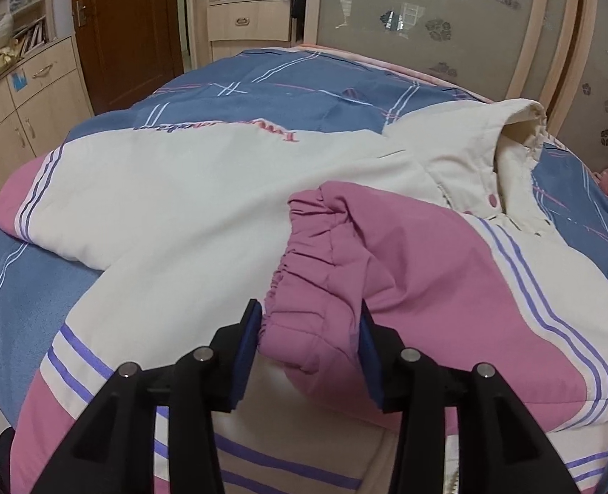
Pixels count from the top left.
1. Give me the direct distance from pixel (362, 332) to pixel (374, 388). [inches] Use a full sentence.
The 3D distance between pixel (362, 332) and pixel (374, 388) comes to 1.0 inches.
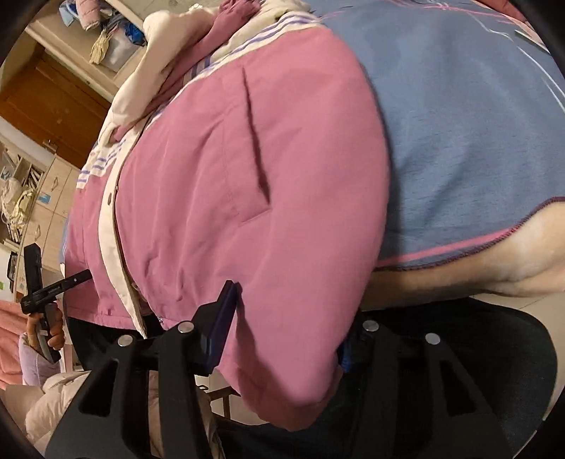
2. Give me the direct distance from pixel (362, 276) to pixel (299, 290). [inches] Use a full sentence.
The 3D distance between pixel (362, 276) and pixel (299, 290) comes to 1.0 inches.
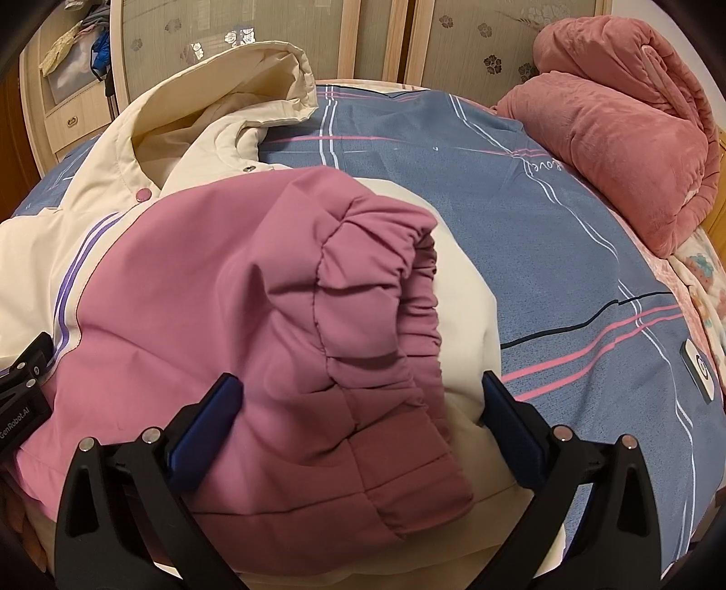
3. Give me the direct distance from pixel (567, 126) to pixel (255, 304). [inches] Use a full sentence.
The 3D distance between pixel (567, 126) and pixel (255, 304) comes to 26.8 inches.
